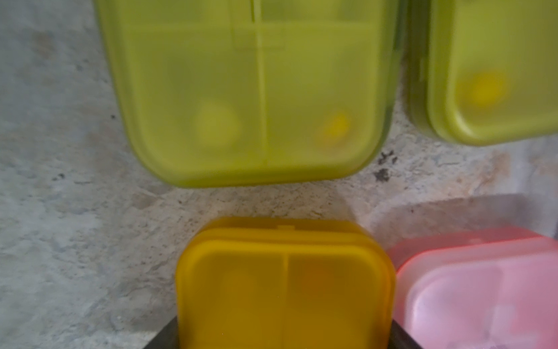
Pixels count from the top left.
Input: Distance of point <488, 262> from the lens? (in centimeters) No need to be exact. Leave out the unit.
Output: 9
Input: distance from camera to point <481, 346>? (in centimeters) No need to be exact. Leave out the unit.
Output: 10
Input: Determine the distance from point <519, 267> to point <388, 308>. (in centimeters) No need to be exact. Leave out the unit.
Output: 7
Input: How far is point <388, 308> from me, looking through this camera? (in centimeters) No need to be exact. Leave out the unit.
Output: 7
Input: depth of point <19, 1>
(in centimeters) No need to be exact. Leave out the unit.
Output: 6
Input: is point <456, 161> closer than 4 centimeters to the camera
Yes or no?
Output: No
